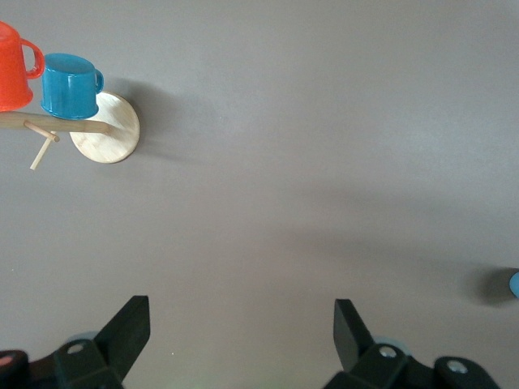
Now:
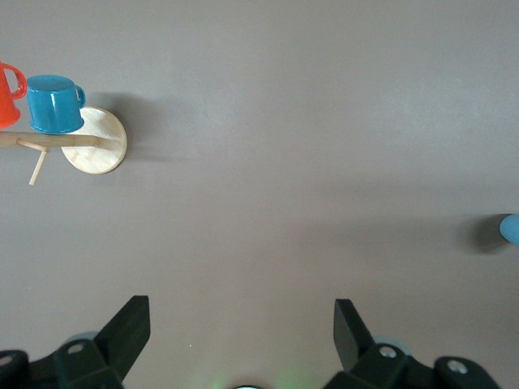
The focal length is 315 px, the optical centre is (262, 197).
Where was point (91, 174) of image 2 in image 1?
[96, 162]
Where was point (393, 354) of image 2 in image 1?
on the gripper
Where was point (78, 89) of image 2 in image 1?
[97, 74]
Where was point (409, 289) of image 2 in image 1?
[407, 329]
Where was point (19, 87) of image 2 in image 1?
[36, 67]
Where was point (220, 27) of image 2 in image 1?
[256, 31]
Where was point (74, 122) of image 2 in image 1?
[88, 109]
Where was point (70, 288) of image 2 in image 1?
[57, 276]
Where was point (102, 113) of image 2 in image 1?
[118, 101]
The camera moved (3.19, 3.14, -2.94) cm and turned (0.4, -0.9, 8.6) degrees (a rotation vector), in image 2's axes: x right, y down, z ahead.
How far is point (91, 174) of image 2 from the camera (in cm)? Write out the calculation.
In image 1: (96, 162)
Lens distortion: small
With the camera's turn undone = (96, 162) rotated by (-0.4, 0.9, -8.6) degrees = (99, 189)
Parallax in y = 189 - 174 = 15 px
Pixels from centre = 189 - 197 = -8 px
Depth = (focal length * move down - pixels from centre * move ahead) / parallax = (315 * 3.14 - (-8) * (-2.94)) / 15 = (989.1 - 23.52) / 15 = 965.58 / 15 = 64.4 cm
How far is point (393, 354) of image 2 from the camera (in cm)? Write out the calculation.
In image 1: it moves with the camera, so can't triangulate
Depth by eye ~ 10.6 cm
